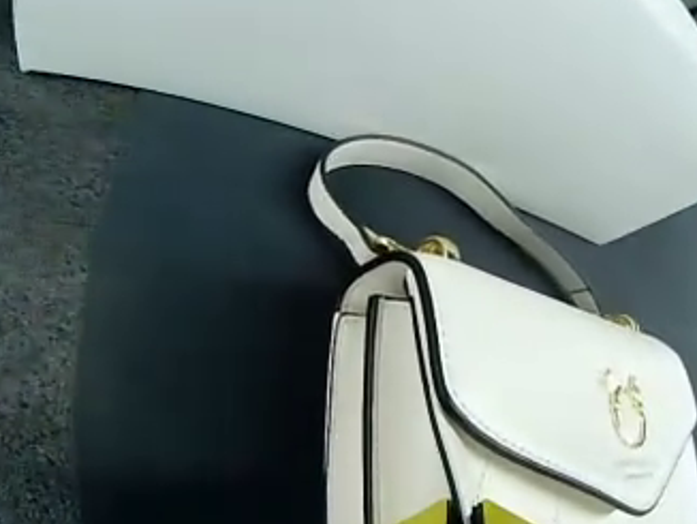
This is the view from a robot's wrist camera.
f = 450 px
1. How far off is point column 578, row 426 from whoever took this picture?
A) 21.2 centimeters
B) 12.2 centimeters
B
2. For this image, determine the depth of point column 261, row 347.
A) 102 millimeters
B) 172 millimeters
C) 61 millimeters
B
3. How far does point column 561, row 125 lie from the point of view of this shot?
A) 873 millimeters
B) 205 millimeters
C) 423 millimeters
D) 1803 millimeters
B
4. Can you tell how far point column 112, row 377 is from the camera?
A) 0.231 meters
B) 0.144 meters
B
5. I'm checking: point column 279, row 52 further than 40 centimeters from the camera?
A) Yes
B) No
B
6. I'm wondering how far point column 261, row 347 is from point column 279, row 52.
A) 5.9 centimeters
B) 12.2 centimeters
B
